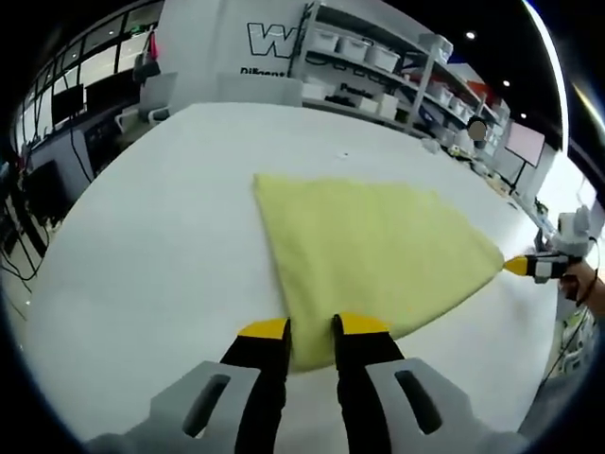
> Guess how far the surface at (177, 96) is from the lens.
Options: 858 mm | 1578 mm
1578 mm
> the depth at the surface at (432, 279)?
Options: 173 mm | 81 mm | 18 mm | 38 mm
173 mm
> Determine the distance from the surface at (429, 271) to the surface at (457, 241).
Options: 501 mm | 237 mm | 1060 mm | 112 mm
112 mm
> I'd like to know the distance between the surface at (432, 279) and the surface at (443, 292).
Options: 37 mm | 20 mm
20 mm
> Need depth of the surface at (443, 292) from the camera.
Options: 164 mm | 250 mm
164 mm
> Work out whether the surface at (429, 271) or the surface at (207, 95) is the more distant one.
Options: the surface at (207, 95) | the surface at (429, 271)
the surface at (207, 95)
